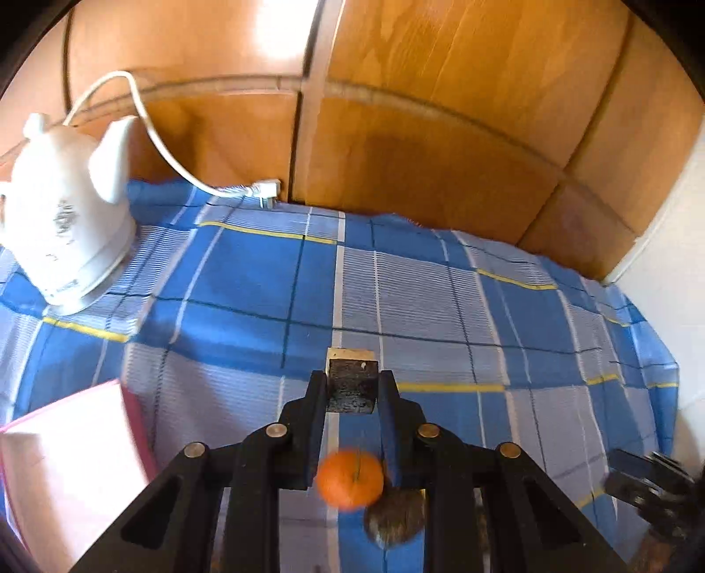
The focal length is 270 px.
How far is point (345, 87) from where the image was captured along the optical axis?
221 mm

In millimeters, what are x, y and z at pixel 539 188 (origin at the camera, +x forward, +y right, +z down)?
(309, 287, -181)

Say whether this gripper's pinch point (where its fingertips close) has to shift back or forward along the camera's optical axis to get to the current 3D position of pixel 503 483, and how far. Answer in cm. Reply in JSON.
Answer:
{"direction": "back", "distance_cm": 7.6}

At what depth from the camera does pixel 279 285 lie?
24.0cm

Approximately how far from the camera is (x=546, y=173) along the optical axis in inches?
11.25

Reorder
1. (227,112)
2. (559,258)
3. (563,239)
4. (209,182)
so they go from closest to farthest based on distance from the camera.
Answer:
(227,112)
(209,182)
(563,239)
(559,258)

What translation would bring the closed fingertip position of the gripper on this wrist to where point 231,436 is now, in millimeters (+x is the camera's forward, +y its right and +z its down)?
(26, -81, 53)

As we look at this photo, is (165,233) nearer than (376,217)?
Yes

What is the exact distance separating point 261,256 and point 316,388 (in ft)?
0.619

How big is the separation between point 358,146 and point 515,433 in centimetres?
35.3

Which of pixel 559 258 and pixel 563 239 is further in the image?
pixel 559 258

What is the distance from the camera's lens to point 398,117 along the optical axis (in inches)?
9.81

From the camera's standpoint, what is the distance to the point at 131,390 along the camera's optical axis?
148mm

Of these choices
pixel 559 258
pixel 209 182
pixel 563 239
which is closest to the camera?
pixel 209 182

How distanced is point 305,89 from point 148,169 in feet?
0.793

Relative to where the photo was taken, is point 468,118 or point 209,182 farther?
point 209,182

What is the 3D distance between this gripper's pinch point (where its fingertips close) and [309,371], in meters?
0.078

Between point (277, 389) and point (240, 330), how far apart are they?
0.185 feet

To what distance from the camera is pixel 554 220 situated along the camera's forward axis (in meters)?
0.353

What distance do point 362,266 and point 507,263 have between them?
0.237 m

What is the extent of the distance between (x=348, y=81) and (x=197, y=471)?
1.084 ft

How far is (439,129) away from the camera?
25.9cm

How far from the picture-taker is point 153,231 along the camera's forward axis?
24.9 cm

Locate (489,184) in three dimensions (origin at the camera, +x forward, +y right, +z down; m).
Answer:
(0.315, 0.194, -0.172)

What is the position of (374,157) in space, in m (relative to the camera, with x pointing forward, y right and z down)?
(0.294, 0.030, -0.182)

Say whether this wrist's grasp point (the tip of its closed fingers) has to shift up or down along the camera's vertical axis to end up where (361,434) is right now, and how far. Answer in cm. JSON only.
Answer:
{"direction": "down", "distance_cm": 5.8}

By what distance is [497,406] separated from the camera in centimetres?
21.6
